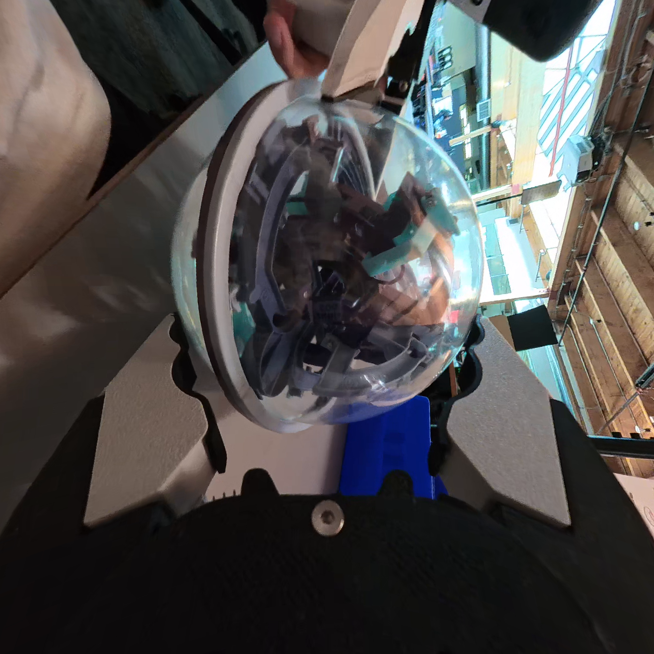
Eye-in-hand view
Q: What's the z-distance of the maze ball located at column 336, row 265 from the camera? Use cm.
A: Approx. 9.8 cm
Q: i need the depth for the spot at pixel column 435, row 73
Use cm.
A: Approx. 491.3 cm
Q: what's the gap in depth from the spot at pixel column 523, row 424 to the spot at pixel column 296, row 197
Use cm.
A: Approx. 2.4 cm
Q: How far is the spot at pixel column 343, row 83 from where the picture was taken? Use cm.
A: Approx. 9.7 cm
